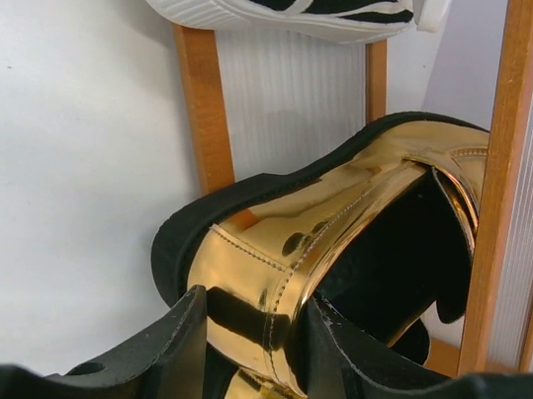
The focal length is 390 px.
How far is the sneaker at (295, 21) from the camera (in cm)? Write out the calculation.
Real size: about 13.0 cm
Endpoints: (173, 21), (441, 21)
Size in the image = 441 - 173 = 268 px
Depth = focal length * real size / size in the image = 390 * 13.0 / 268 = 18.9 cm
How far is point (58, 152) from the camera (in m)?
0.177
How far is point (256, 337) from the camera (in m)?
0.134
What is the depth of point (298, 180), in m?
0.189
